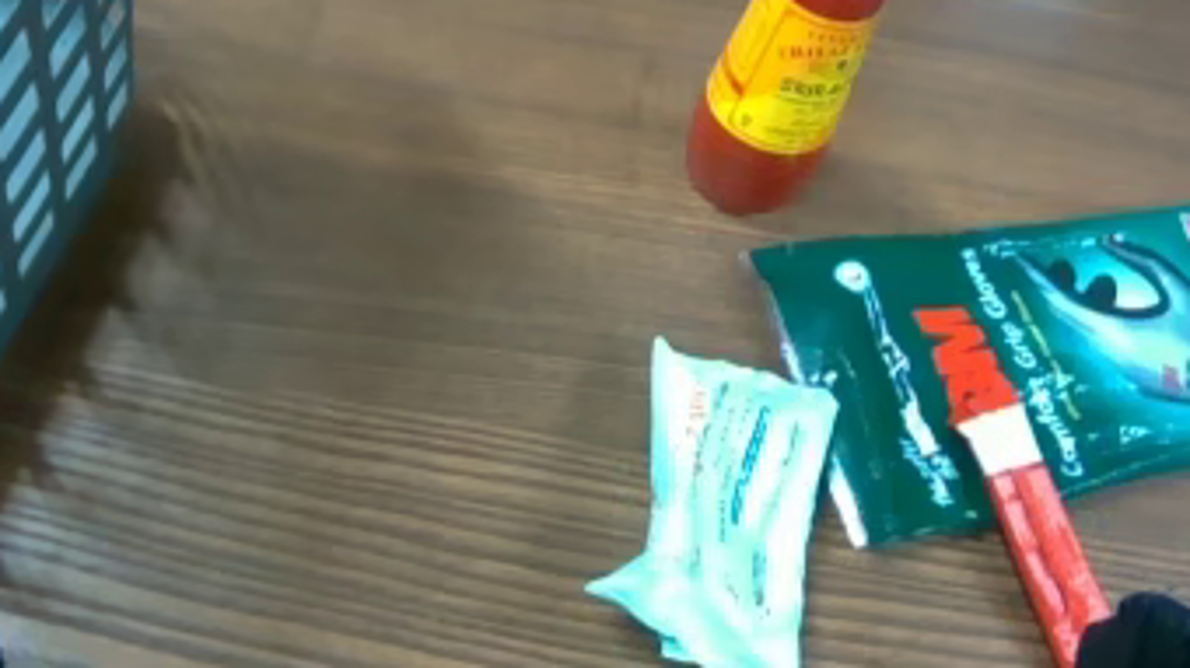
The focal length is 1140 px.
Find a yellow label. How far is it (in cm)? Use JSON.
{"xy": [785, 71], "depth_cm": 46.2}
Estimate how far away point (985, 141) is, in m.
0.588
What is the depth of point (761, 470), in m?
0.421
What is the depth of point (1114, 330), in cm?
50.8
